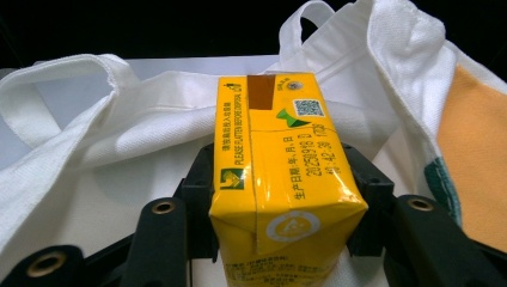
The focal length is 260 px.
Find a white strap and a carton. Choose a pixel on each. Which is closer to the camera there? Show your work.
White strap: pixel (26, 116), depth ~ 16.1 cm
Carton: pixel (289, 206), depth ~ 6.0 cm
Comparison: 6.0 < 16.1
Closer to the camera: carton
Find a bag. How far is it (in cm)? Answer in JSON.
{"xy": [416, 99], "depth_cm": 11.8}
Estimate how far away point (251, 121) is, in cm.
7.4
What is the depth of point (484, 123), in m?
0.127
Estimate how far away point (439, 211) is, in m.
0.064
